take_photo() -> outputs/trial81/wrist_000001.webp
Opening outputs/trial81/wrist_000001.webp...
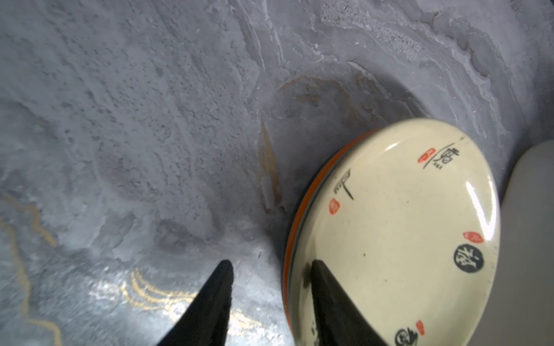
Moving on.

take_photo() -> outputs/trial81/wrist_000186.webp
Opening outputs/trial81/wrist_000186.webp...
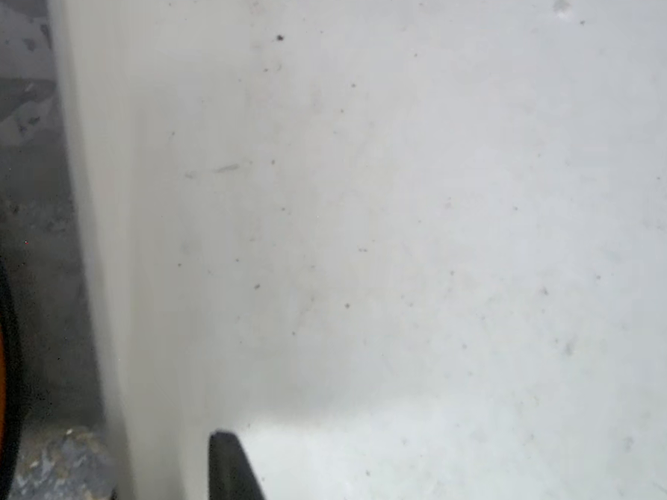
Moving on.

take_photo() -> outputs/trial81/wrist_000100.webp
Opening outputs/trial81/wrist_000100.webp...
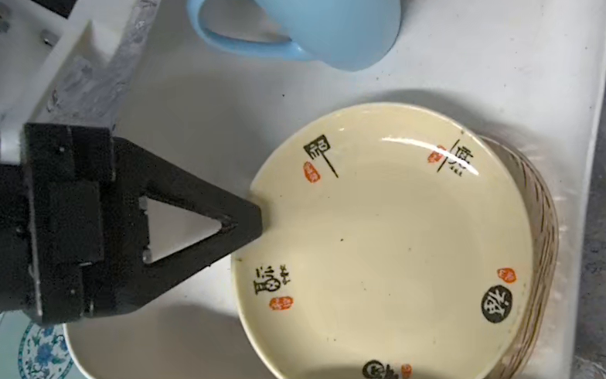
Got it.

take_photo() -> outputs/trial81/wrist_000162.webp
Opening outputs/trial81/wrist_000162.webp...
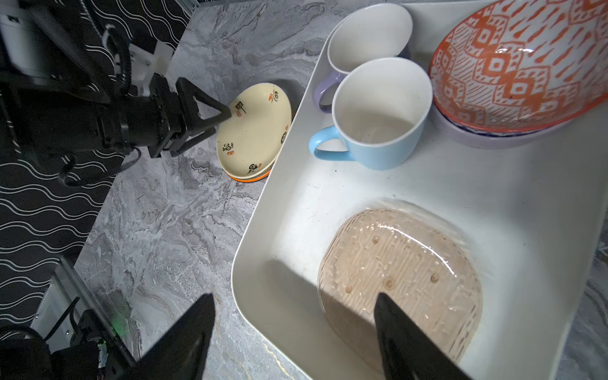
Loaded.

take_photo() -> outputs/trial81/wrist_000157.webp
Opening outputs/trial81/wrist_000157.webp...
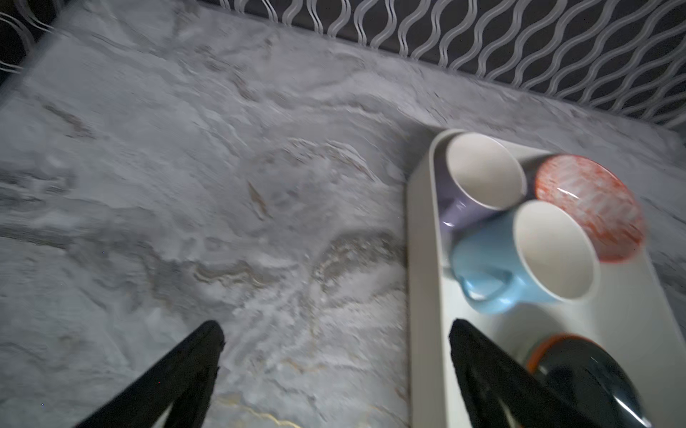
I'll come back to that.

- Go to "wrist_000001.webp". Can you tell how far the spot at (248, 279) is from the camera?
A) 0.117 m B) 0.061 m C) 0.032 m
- A
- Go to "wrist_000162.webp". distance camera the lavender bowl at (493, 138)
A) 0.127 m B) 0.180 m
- B
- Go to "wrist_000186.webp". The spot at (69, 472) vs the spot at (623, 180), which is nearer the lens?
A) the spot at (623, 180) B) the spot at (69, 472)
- B
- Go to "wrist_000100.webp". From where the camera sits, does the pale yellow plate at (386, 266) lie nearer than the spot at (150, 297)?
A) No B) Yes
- A
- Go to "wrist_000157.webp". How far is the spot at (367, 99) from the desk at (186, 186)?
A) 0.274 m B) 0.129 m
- A
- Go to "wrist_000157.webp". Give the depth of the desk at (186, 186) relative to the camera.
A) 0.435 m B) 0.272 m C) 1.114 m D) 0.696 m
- B
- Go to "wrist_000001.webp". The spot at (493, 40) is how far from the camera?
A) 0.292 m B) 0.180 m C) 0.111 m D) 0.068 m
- B
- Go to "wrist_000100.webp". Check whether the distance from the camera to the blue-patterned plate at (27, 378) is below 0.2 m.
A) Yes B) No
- B
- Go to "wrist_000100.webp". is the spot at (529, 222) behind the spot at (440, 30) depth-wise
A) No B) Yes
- A
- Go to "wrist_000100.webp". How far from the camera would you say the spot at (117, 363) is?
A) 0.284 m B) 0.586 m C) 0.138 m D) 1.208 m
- A
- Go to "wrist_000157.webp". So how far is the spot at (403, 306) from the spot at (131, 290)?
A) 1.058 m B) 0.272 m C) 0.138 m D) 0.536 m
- B
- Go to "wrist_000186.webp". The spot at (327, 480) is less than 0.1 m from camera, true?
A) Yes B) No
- B
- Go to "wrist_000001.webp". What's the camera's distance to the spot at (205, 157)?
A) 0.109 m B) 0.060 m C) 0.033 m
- A
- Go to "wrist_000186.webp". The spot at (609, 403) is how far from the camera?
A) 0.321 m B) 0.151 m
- B
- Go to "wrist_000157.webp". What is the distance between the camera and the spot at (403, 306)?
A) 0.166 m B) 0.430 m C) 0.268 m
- C
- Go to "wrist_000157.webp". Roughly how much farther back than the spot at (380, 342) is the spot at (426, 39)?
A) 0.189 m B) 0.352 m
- A
